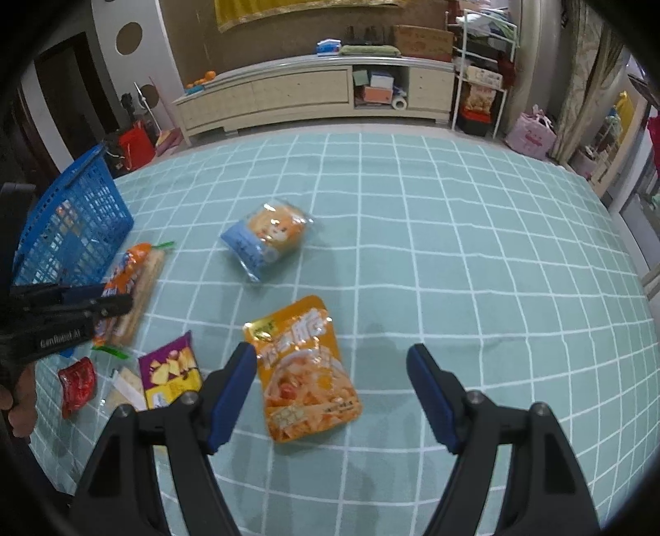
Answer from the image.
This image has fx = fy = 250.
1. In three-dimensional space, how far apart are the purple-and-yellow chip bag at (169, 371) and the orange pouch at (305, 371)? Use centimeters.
9.9 cm
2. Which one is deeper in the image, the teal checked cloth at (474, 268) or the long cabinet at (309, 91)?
the long cabinet
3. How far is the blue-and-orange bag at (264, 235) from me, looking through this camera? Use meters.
0.192 m
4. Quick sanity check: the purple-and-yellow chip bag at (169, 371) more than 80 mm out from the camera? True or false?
true
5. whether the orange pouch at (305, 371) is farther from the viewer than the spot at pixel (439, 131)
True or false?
false
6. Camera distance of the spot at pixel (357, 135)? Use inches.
12.5 in
